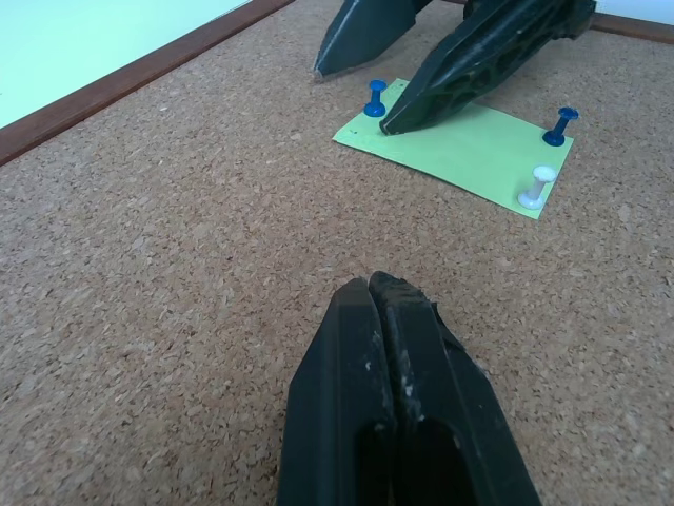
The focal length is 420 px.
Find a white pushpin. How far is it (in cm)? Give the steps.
Position in the image: (532, 199)
Opposite edges: (526, 208), (547, 166)
Span in the image = sqrt((547 - 526)^2 + (208 - 166)^2) = 47 px
Physical span: about 1.4 cm
Distance = focal length * physical span / span in the image = 420 * 1.4 / 47 = 12.5 cm
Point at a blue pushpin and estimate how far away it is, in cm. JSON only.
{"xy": [553, 137], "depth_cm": 14.8}
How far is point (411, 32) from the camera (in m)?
0.21
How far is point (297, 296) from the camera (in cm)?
10.7
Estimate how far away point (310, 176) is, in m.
0.14
